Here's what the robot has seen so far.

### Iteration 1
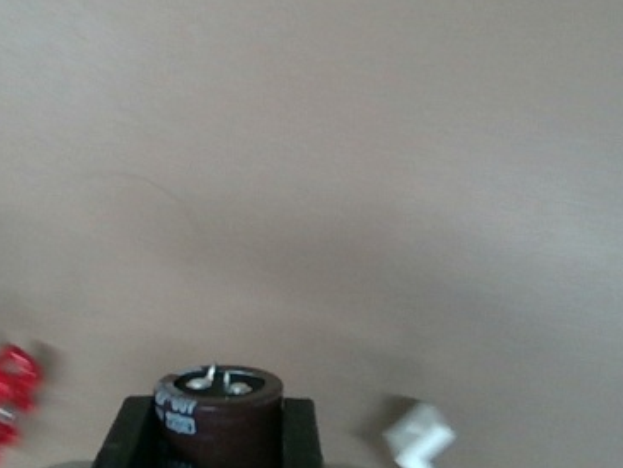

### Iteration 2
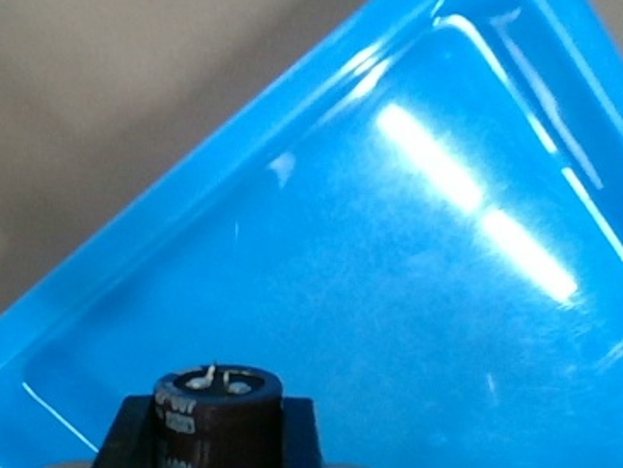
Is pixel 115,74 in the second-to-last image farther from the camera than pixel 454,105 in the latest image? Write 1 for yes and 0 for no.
1
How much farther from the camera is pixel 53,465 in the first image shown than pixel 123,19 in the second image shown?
8.8 cm
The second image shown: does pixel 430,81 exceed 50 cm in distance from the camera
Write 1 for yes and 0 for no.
0
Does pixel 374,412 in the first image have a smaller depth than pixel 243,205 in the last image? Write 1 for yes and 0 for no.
0
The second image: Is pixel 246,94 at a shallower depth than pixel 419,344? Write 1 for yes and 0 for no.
1
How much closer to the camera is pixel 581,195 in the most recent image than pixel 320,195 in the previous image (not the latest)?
4.7 cm
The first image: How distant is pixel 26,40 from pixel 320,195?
~14.6 cm
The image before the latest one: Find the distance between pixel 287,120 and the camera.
~29.7 cm
